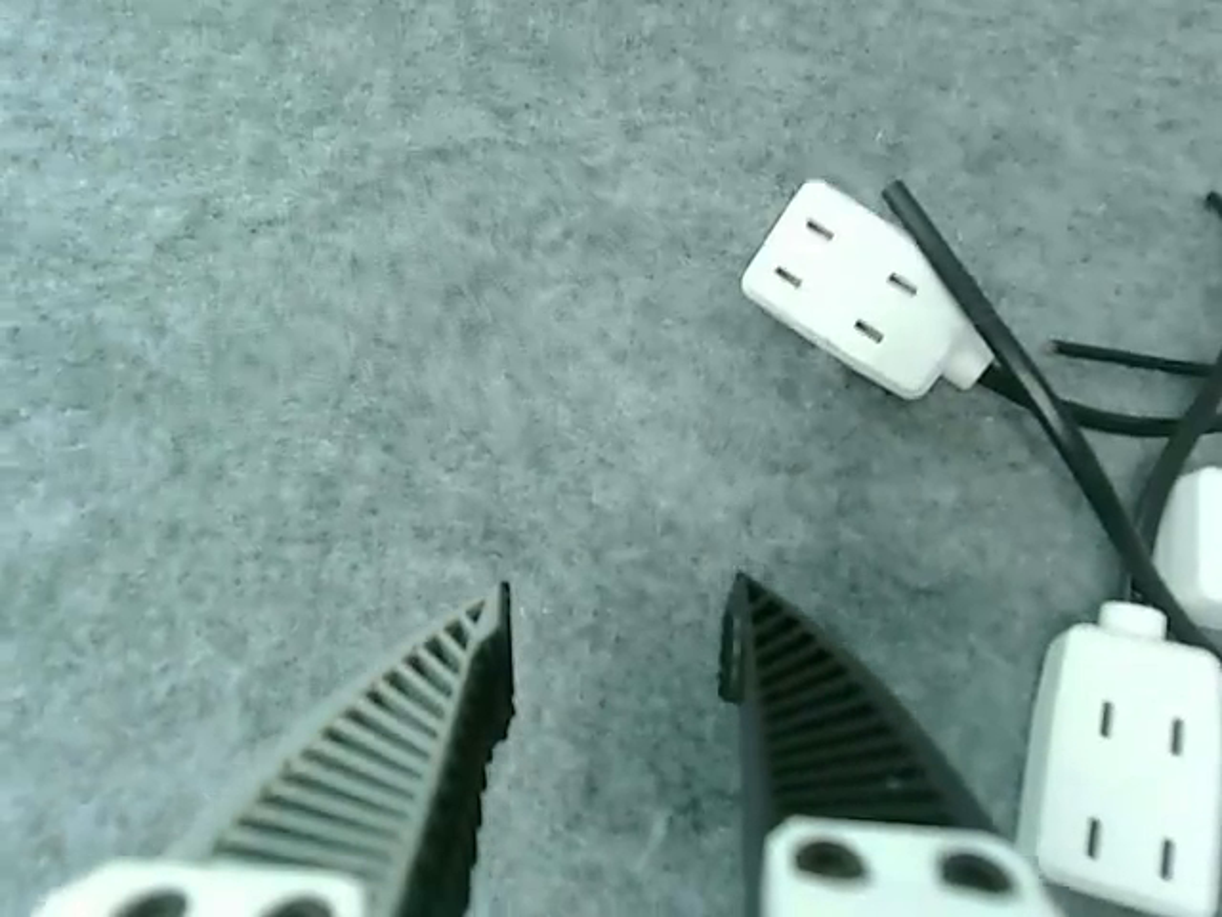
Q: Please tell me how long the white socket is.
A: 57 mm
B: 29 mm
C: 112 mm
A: A
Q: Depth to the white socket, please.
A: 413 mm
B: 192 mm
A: B
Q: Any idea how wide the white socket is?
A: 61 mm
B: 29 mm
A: B
